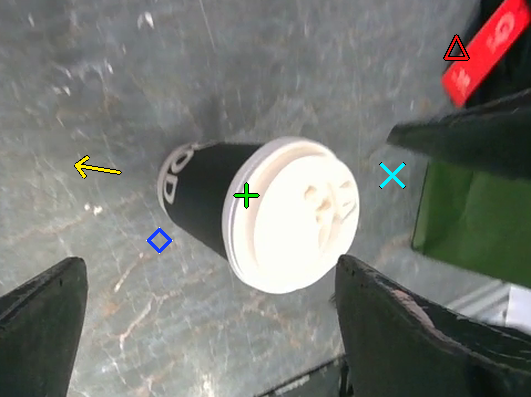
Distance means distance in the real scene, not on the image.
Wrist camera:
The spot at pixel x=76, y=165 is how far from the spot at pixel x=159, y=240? 8.5 cm
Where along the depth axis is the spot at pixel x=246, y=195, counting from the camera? 24.8 cm
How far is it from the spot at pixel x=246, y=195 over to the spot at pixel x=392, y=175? 31.1 cm
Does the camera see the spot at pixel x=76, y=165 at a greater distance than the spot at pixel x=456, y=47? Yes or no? no
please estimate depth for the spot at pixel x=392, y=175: 52.3 cm
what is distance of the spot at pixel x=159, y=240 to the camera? 34.7 cm
